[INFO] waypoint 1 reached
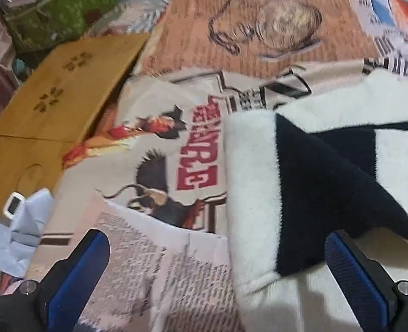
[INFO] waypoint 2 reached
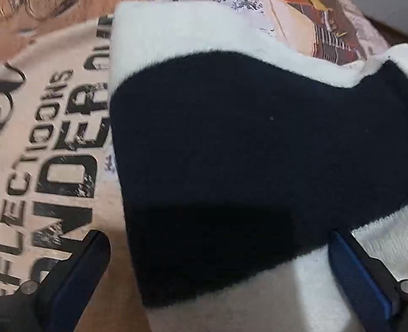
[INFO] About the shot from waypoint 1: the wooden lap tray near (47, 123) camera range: 43.0 cm
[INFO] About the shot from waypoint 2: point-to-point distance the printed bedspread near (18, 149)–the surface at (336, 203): 20.4 cm
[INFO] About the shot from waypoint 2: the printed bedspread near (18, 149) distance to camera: 15.3 cm
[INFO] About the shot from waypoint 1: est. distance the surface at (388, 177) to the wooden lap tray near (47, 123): 52.4 cm
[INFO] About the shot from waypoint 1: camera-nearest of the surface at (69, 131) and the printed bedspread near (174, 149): the printed bedspread near (174, 149)
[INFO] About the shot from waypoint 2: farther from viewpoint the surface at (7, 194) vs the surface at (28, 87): the surface at (28, 87)
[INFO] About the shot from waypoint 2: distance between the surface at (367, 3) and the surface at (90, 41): 182.2 cm
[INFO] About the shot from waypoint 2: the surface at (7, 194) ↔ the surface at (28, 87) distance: 10.6 cm
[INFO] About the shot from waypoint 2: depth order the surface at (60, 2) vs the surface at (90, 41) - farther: the surface at (60, 2)
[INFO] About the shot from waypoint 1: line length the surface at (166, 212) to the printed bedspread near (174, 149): 7.4 cm
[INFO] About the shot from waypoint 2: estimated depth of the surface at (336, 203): 11.1 cm
